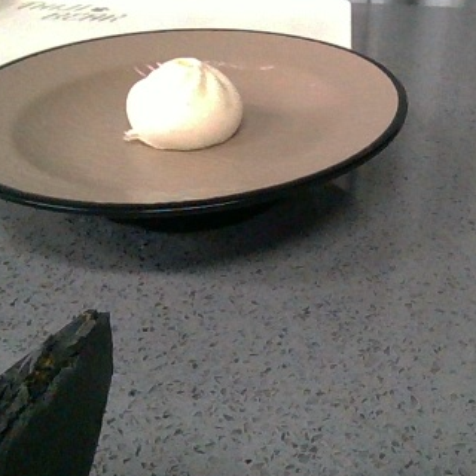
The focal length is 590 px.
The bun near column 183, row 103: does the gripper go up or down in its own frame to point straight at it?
down
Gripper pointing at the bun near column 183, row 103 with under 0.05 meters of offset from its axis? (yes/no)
No
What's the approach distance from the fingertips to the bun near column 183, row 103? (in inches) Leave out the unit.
7.6
